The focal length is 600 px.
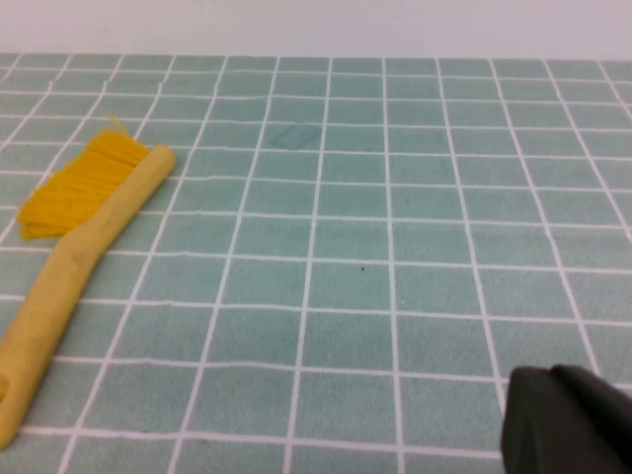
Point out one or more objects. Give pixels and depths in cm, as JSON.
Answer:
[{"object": "brush", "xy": [84, 242], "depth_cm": 34.1}]

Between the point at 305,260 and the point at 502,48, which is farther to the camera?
the point at 502,48

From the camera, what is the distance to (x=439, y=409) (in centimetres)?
28.0

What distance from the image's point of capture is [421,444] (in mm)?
267

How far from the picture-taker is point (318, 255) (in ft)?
1.167

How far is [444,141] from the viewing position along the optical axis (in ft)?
1.454

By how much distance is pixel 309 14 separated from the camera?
51.6 cm

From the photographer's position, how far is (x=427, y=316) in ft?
1.053

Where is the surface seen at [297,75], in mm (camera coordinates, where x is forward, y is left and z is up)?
(518, 14, 151)

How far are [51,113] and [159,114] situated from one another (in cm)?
8.4

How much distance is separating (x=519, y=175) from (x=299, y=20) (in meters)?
0.238

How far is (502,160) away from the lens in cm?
42.5

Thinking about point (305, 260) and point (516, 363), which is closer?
point (516, 363)

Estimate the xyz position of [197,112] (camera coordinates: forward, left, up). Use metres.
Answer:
(0.474, 0.092, 0.109)

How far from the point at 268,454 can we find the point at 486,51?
1.358 feet

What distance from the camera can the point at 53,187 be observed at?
0.387 m

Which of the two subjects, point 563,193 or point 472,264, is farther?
point 563,193

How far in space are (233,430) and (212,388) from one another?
0.082ft
